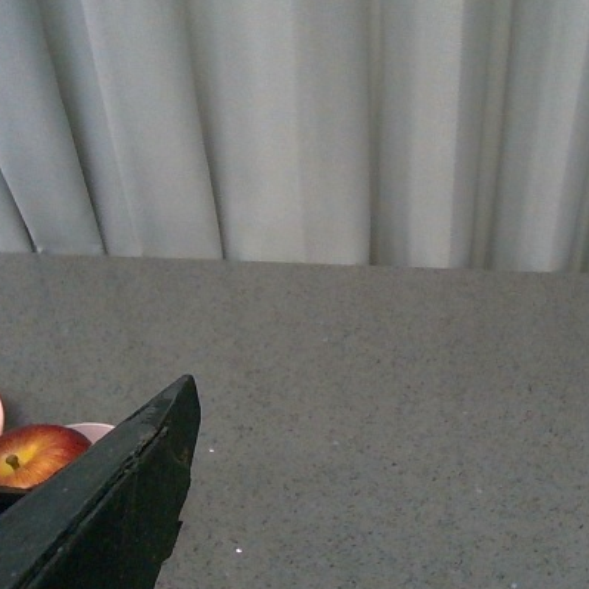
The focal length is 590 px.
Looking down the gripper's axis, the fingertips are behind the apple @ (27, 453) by 0.159 metres.
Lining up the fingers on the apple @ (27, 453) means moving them 0.214 metres left and 0.198 metres down.
